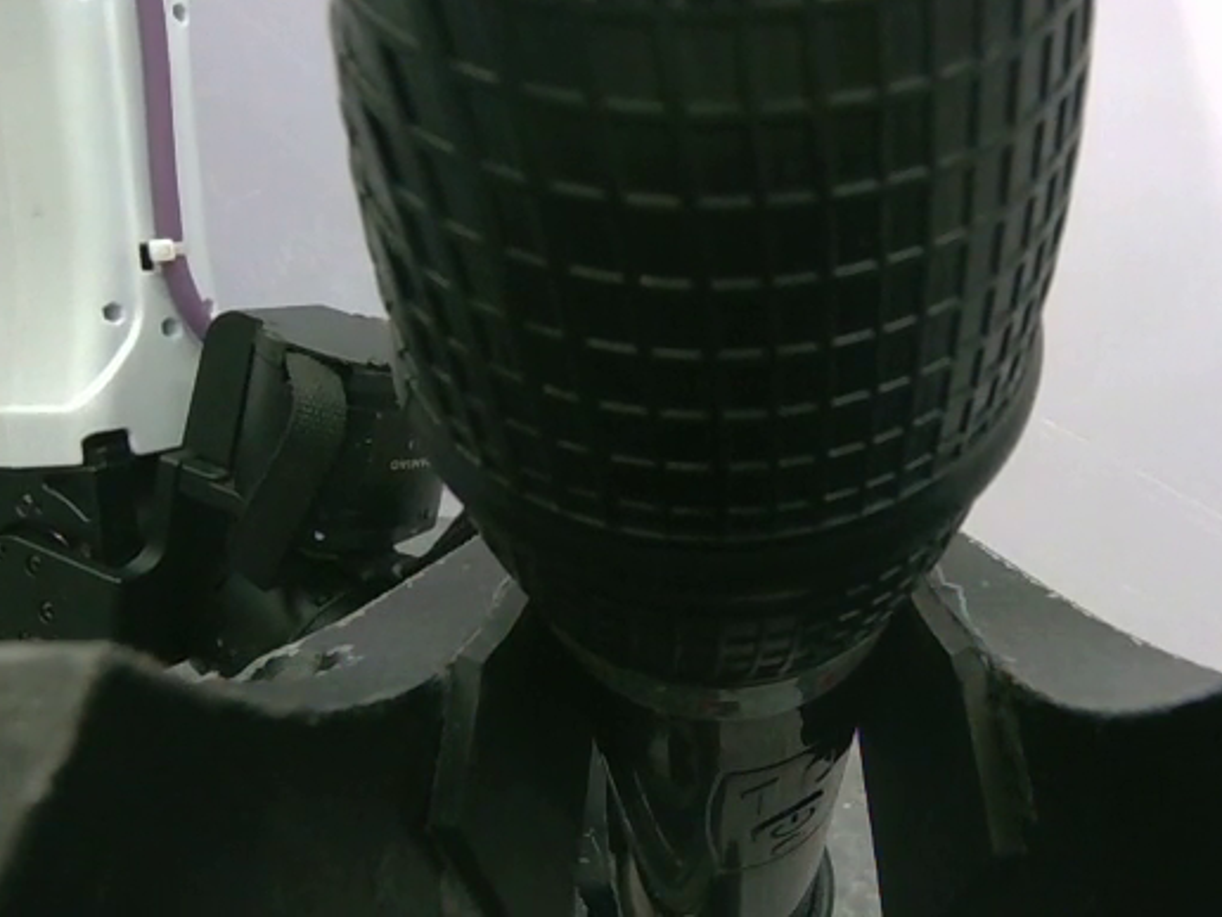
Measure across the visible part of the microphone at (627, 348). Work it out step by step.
Real size ≈ 4.5 cm
Edge pixels: (399, 348), (1040, 348)
Size in pixels = 1040 − 399 = 641 px
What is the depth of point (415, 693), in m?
0.064
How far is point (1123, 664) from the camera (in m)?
0.074
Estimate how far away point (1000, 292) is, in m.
0.065
